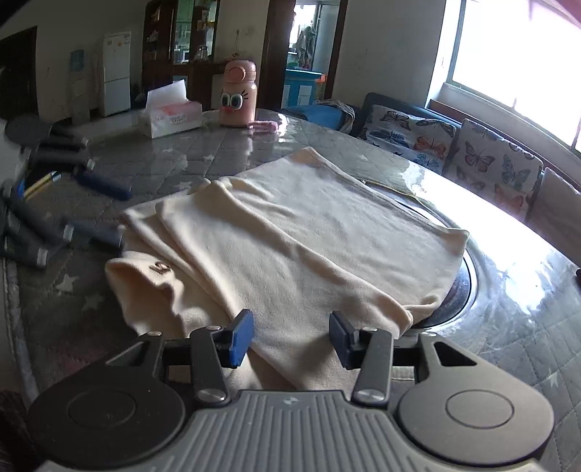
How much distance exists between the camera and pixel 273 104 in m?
2.626

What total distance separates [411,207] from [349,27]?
2.137 m

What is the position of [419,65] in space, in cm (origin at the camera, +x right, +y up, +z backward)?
(93.9, 135.5, -144.3)

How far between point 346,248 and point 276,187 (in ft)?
0.430

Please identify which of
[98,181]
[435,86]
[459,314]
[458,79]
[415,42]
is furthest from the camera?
[458,79]

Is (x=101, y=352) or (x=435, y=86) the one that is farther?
(x=435, y=86)

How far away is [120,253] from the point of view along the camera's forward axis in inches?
8.46

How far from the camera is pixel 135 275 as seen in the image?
0.534 ft

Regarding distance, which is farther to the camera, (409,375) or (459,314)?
(459,314)

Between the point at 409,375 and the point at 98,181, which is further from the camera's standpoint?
the point at 98,181

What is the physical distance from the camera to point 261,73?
91.29 inches

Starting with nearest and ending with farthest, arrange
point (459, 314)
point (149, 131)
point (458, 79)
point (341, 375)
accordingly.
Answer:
point (341, 375) → point (459, 314) → point (149, 131) → point (458, 79)

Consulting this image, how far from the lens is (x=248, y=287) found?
0.194m

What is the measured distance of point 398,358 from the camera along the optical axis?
0.084 metres

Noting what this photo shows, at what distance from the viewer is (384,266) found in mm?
252

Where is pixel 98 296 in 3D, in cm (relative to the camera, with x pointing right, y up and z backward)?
(-15.5, -3.6, -17.6)

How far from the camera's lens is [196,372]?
0.065m

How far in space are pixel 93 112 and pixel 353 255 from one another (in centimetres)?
491.5

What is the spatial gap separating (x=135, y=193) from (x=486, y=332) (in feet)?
1.380

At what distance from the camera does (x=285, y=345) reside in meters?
0.160

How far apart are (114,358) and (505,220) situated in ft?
1.945

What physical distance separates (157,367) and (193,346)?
0.052ft

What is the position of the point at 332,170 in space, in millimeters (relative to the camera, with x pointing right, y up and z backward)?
(63, 123, -394)
